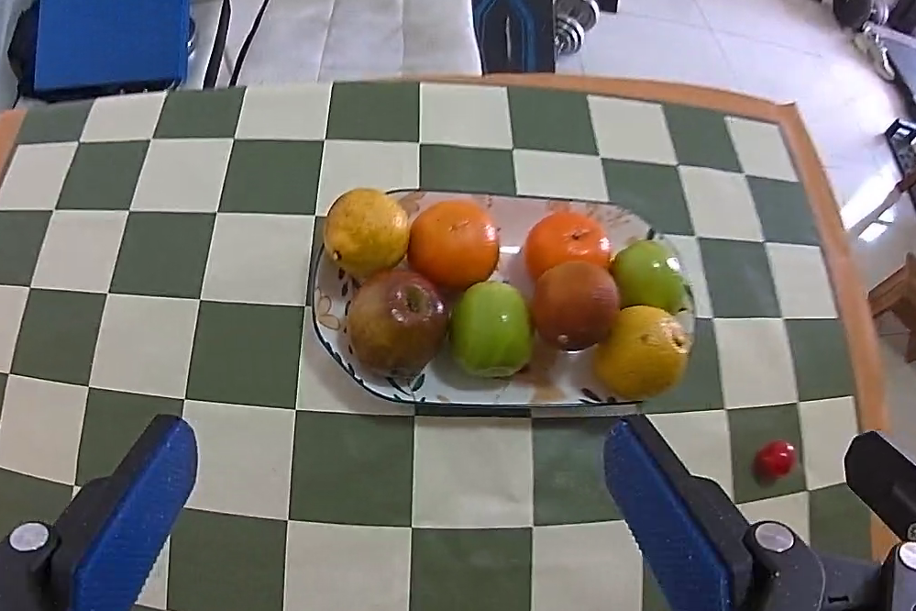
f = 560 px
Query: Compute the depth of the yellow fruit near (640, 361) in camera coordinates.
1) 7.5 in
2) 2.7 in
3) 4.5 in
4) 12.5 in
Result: 4) 12.5 in
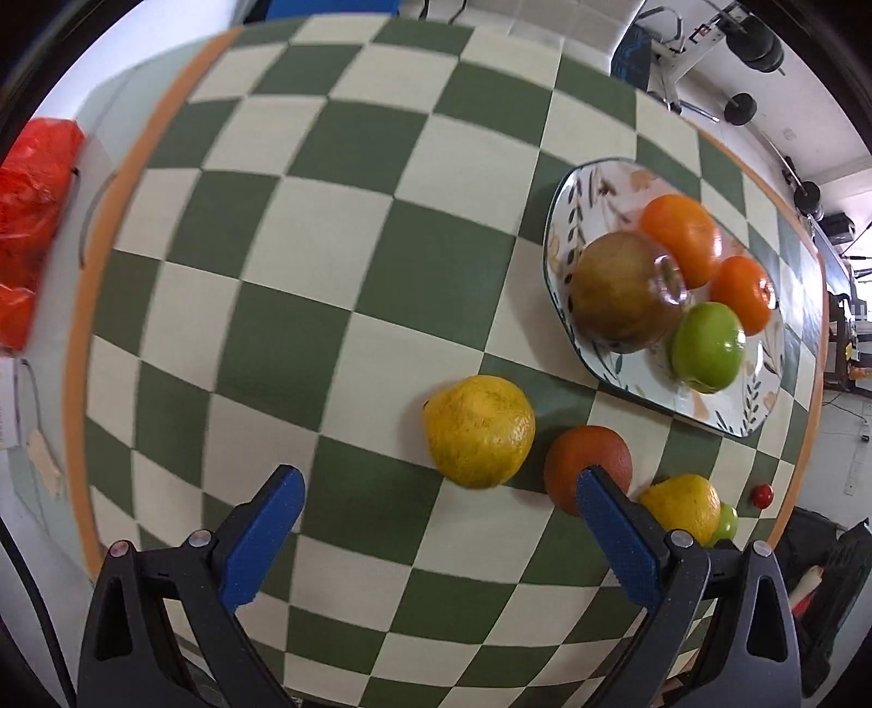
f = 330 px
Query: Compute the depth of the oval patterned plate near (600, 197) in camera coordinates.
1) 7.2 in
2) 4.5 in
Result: 1) 7.2 in
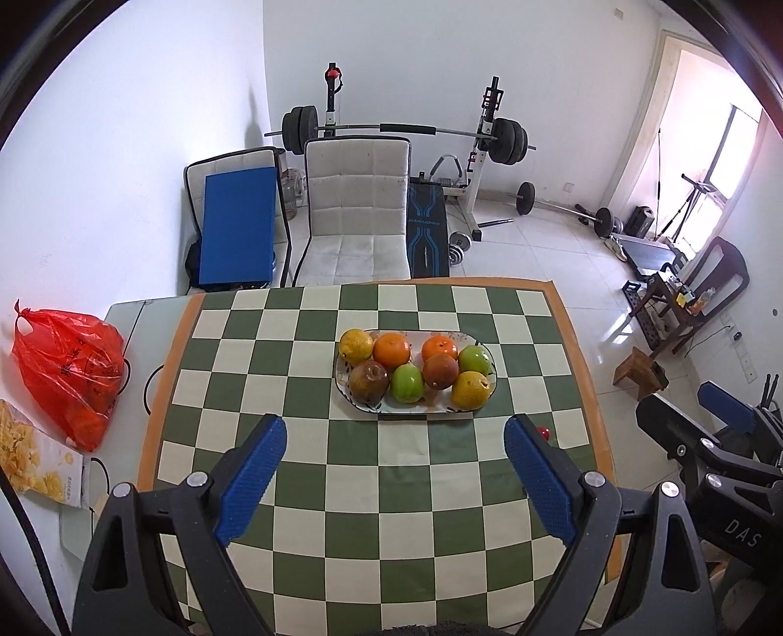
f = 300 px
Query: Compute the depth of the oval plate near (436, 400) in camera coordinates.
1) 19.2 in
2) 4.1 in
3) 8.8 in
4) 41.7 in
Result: 1) 19.2 in
